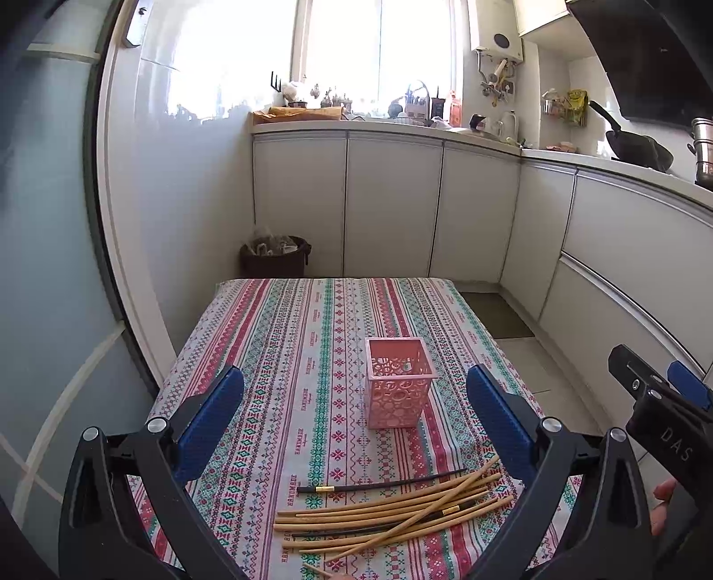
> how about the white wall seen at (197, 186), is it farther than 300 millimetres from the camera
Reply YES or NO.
YES
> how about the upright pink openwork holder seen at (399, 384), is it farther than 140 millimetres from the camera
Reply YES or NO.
YES
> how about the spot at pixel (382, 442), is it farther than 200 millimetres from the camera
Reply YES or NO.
YES
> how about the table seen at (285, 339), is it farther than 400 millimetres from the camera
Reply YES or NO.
YES
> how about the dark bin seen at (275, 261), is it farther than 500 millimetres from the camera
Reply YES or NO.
YES
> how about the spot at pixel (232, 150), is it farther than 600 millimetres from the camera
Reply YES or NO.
YES
